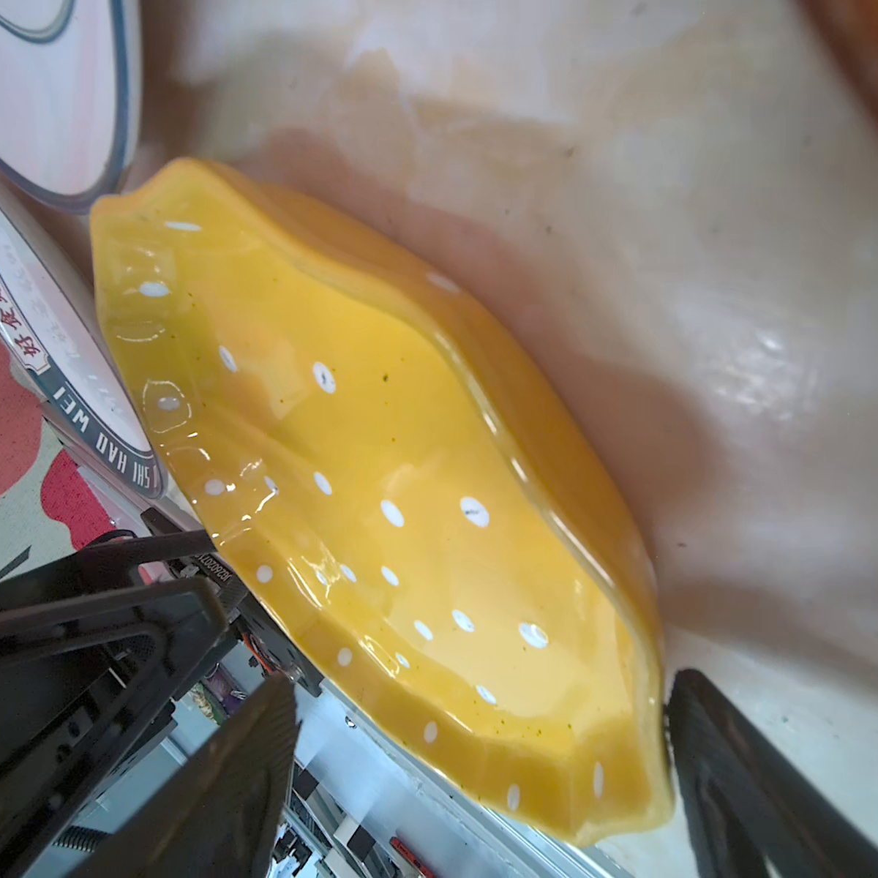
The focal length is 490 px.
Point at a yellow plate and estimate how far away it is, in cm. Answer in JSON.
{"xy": [387, 470], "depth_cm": 12.2}
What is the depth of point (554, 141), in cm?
6.7
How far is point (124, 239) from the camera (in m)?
0.108
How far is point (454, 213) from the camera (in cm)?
8.3
